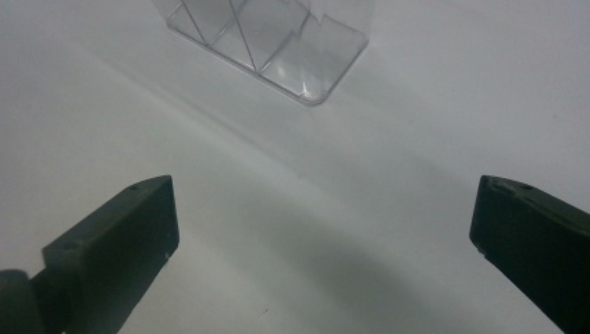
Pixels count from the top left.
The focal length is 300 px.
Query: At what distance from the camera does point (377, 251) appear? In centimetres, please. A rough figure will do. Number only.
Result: 14
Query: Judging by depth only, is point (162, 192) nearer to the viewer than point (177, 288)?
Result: yep
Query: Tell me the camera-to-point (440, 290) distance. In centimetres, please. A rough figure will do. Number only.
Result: 13
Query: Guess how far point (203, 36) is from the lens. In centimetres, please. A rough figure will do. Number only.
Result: 20
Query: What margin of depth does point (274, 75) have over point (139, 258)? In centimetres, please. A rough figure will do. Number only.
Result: 11
